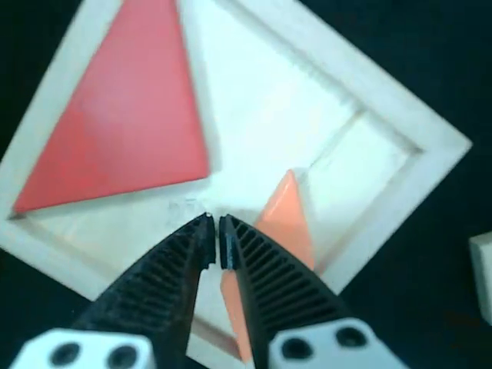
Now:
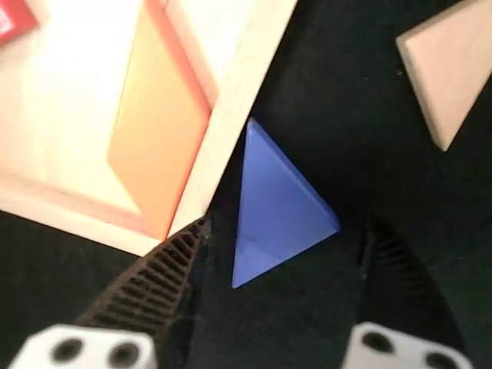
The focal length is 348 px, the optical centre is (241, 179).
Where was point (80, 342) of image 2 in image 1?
on the gripper
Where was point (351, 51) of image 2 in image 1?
[437, 238]
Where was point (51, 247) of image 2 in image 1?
hidden
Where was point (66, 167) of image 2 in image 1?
hidden
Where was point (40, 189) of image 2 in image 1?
hidden
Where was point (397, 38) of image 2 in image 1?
[470, 239]
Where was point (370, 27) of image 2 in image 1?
[454, 225]
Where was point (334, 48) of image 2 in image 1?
[426, 233]
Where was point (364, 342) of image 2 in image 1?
on the gripper
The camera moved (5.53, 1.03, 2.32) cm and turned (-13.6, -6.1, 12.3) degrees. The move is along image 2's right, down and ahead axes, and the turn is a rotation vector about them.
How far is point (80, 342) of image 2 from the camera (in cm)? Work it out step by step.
Match in image 1: it moves with the camera, so can't triangulate
Depth ≈ 7.5 cm
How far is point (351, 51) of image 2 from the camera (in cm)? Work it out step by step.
Match in image 1: (437, 238)
Lens distortion: small
Corrected for the turn = (437, 238) rotated by (13.6, 6.1, -12.3) degrees = (489, 106)
Parallax in x = 489 - 351 = 138 px
Pixels from centre = 489 - 241 = 248 px
Depth = (focal length · move right - pixels from centre · move ahead) / parallax = (348 · 5.53 - 248 · 2.32) / 138 = (1924.44 - 575.36) / 138 = 1349.08 / 138 = 9.8 cm
